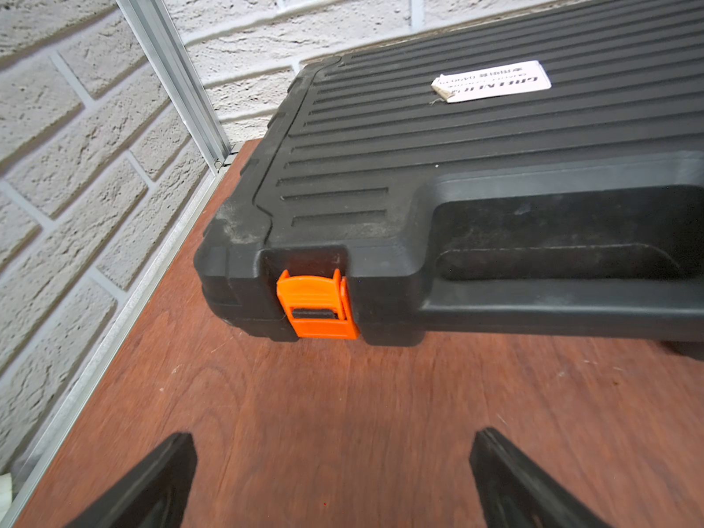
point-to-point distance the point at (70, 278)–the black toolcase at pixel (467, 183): 33.1 centimetres
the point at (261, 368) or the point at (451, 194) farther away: The point at (261, 368)
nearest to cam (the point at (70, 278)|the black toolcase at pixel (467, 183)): The black toolcase at pixel (467, 183)
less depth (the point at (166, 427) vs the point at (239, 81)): The point at (166, 427)
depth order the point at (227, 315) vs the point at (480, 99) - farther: The point at (480, 99)
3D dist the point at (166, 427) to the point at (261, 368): 6.6 centimetres
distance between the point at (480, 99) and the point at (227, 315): 19.7 centimetres
